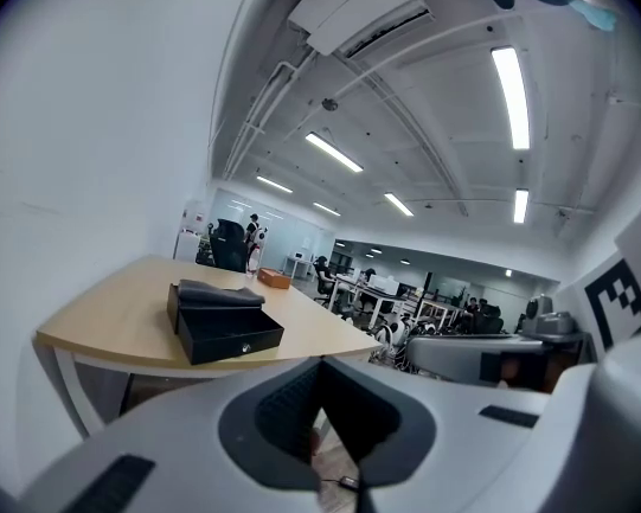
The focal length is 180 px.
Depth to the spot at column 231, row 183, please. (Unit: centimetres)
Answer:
444.1 cm.
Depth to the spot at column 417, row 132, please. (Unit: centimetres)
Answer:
232.3 cm.
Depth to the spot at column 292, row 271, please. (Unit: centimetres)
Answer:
533.4 cm.
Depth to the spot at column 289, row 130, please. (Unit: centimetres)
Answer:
336.9 cm.
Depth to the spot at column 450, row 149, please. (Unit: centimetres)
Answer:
253.3 cm.
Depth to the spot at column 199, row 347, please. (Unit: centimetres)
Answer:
27.3 cm.
